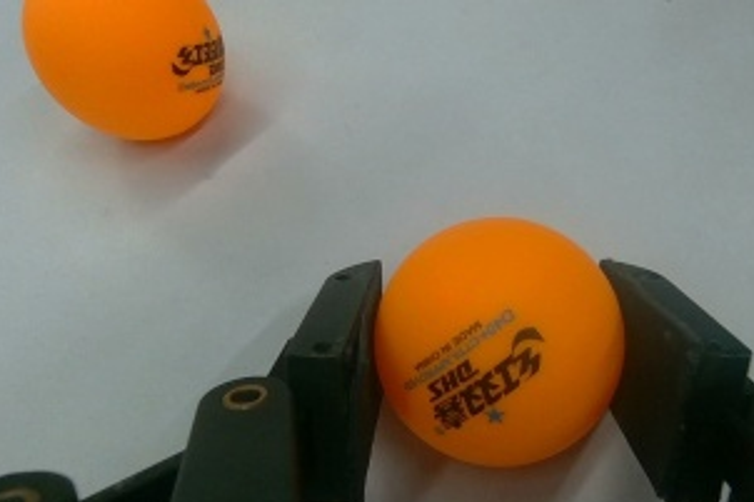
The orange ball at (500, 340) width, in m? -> 0.033 m
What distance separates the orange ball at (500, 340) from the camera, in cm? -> 6.2 cm
